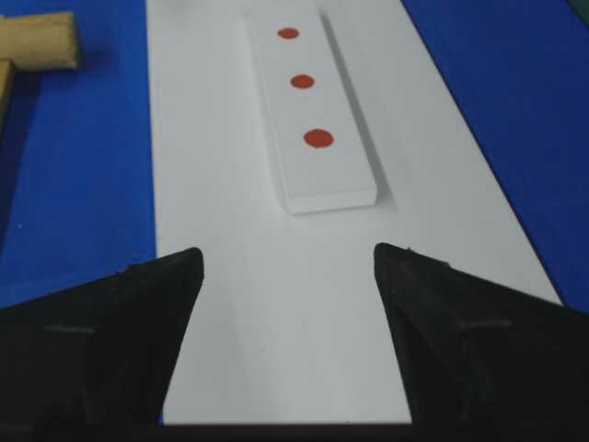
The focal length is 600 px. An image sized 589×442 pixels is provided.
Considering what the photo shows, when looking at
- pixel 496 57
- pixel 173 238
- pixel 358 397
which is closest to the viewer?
pixel 358 397

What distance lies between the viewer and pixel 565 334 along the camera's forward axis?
0.276 feet

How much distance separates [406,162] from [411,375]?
0.962 feet

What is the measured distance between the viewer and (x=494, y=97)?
0.46m

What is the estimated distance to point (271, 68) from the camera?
0.44 metres

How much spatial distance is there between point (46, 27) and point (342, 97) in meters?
0.23

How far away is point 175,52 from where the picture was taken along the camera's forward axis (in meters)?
0.48

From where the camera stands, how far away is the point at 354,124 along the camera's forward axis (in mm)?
404

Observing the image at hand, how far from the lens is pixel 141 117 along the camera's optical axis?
0.44m

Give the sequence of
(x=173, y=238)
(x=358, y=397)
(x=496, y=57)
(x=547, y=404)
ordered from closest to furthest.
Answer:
(x=547, y=404)
(x=358, y=397)
(x=173, y=238)
(x=496, y=57)

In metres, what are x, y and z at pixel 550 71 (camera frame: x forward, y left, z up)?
(0.479, -0.208, 0.127)

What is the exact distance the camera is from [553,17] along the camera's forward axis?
52.7cm

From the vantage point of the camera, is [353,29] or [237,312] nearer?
[237,312]

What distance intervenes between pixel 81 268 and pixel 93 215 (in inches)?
1.64

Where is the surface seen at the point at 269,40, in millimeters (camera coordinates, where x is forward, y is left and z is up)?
(465, 17, 147)

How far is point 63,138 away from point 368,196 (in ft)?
0.73

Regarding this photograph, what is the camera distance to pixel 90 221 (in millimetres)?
380

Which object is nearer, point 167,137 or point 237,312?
point 237,312

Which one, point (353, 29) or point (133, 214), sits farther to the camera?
point (353, 29)

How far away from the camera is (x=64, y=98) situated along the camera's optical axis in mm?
453

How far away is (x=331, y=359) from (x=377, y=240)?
8.6 centimetres

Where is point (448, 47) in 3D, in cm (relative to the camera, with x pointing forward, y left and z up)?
(49.9, -13.2, 15.2)

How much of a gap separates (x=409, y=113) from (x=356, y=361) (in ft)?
0.67
